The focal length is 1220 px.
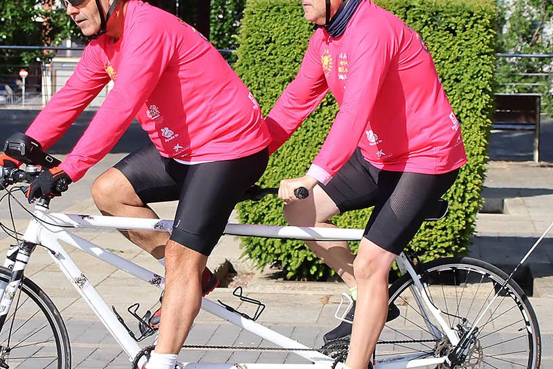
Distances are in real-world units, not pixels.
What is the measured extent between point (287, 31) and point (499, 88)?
1363cm

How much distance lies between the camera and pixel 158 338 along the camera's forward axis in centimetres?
427

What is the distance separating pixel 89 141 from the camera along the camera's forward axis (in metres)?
4.01

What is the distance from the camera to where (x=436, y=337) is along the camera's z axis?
4678 millimetres

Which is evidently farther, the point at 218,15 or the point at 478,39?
the point at 218,15

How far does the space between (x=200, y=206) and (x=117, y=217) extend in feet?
1.03

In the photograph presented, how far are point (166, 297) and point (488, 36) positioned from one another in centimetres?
377

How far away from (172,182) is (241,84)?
432 mm

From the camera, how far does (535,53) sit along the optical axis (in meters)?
26.2

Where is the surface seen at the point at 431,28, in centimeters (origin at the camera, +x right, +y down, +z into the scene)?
(93, -94, 734)

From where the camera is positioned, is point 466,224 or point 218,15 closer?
point 466,224

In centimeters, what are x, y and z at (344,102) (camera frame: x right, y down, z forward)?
(23, -28, 415)

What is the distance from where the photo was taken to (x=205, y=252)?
13.9 feet

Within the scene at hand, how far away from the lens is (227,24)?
27.3m

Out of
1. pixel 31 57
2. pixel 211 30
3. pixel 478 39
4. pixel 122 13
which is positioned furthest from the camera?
pixel 211 30

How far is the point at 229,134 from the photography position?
167 inches

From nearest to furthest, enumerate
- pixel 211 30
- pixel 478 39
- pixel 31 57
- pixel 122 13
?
pixel 122 13, pixel 478 39, pixel 31 57, pixel 211 30

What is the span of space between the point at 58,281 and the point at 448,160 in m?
3.90

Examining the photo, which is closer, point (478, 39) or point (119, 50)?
point (119, 50)

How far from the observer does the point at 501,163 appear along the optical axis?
1650 cm

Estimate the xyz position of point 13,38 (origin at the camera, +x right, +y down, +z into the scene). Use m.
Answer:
(-5.24, -2.92, 24.26)

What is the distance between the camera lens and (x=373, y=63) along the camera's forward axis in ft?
13.6

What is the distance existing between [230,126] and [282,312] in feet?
8.97
